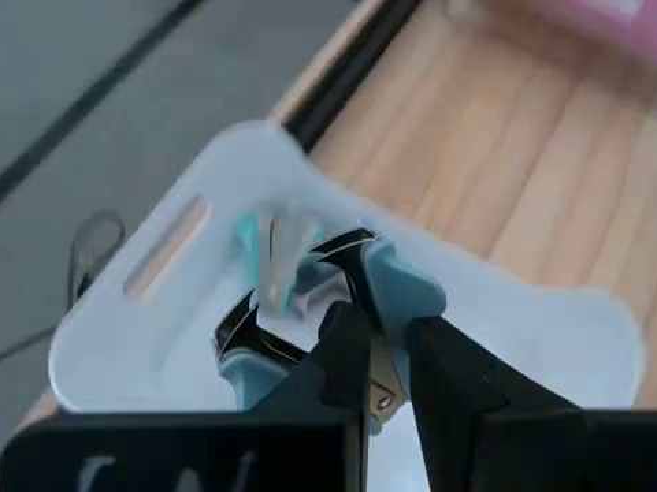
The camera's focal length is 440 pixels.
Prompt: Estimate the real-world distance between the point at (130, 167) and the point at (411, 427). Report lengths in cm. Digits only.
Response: 110.3

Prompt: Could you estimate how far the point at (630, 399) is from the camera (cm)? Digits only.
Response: 15.1

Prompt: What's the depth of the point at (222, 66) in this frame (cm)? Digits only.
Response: 124.7

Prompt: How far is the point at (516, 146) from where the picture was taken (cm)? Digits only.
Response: 28.8

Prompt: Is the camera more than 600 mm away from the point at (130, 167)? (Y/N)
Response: Y

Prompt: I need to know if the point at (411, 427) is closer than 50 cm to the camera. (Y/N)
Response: Y

